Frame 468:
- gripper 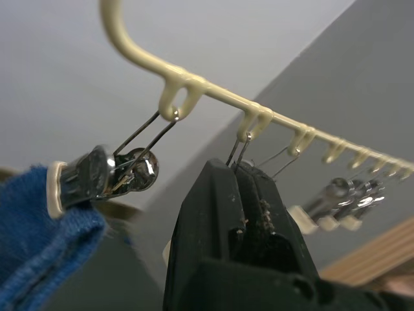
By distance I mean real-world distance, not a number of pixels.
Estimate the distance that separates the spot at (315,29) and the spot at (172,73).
~89.1 cm
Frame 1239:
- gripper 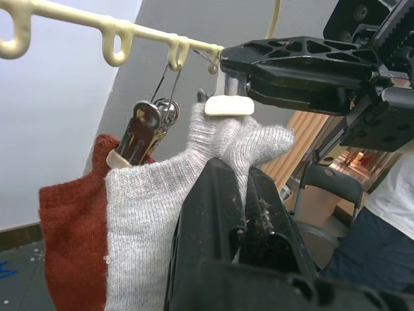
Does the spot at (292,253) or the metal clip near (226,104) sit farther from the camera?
The metal clip near (226,104)
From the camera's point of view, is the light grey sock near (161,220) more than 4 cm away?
Yes
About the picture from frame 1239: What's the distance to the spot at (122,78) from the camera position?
~71.7 cm
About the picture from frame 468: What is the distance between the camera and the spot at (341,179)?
~19.2 cm
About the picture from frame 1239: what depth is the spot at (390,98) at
~9.8 cm
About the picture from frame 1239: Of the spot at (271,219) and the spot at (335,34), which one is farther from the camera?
The spot at (335,34)
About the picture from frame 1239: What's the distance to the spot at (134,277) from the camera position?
~9.4 cm
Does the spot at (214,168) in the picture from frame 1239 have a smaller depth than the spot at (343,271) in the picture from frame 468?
Yes
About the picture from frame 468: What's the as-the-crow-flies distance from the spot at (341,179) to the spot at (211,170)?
~15.0 cm
